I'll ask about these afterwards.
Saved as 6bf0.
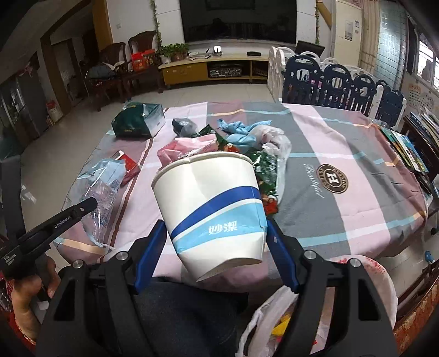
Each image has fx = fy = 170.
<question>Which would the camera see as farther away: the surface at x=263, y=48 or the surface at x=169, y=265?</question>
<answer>surface at x=263, y=48</answer>
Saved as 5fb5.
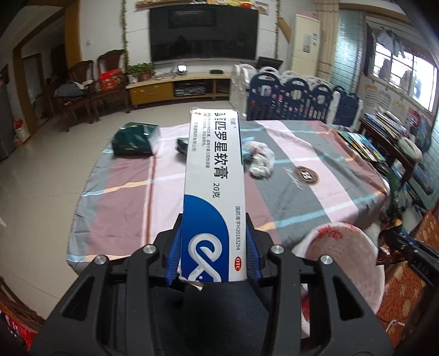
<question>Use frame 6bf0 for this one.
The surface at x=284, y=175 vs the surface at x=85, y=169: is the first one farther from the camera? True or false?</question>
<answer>False</answer>
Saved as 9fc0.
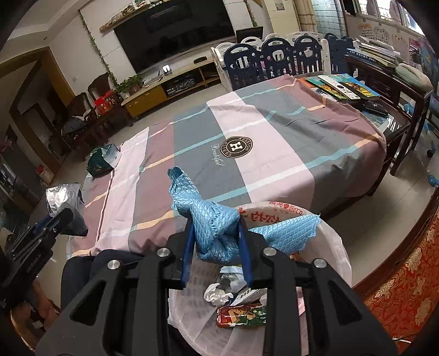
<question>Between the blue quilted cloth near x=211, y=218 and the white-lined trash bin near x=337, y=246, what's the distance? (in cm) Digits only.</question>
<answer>21</answer>
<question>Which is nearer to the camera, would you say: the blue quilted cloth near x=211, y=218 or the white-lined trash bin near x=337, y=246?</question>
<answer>blue quilted cloth</answer>
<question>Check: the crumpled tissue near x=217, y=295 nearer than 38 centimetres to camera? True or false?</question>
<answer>True</answer>
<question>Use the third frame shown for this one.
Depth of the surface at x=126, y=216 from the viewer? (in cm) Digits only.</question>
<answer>38</answer>
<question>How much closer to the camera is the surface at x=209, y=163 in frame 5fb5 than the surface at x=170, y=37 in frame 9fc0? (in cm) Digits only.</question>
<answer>168</answer>
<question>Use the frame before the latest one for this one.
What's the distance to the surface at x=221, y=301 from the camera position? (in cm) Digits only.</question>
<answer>17</answer>
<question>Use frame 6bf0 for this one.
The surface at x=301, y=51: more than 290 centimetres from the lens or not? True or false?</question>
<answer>False</answer>
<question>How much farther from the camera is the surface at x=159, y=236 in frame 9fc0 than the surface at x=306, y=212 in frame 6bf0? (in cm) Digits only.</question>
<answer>5</answer>
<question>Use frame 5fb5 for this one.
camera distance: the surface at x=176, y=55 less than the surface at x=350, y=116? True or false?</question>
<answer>False</answer>
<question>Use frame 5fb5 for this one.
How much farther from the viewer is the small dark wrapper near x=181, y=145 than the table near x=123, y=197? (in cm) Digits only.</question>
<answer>8</answer>
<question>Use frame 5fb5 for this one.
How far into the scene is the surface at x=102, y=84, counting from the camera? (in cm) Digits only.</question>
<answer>174</answer>
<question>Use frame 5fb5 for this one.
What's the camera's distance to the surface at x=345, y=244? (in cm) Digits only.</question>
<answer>31</answer>
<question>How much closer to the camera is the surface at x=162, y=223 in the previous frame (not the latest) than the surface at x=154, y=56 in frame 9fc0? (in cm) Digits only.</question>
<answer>162</answer>
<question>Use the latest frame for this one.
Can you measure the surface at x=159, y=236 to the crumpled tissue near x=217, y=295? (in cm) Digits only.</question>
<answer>16</answer>
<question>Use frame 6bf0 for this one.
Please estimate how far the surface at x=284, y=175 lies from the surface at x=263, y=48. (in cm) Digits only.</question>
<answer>257</answer>
